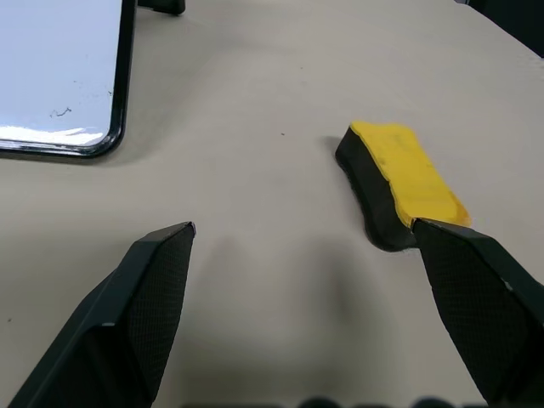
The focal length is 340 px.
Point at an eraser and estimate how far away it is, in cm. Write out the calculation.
Position in the image: (399, 178)
Edge pixels: (357, 196), (433, 165)
Size in the image = sqrt((433 - 357)^2 + (196 - 165)^2) = 82 px
Physical size: about 3.6 cm
Distance = focal length * physical size / size in the image = 340 * 3.6 / 82 = 14.9 cm
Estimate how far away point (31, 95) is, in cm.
13.0
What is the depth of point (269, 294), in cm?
11.6
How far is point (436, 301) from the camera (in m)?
0.090
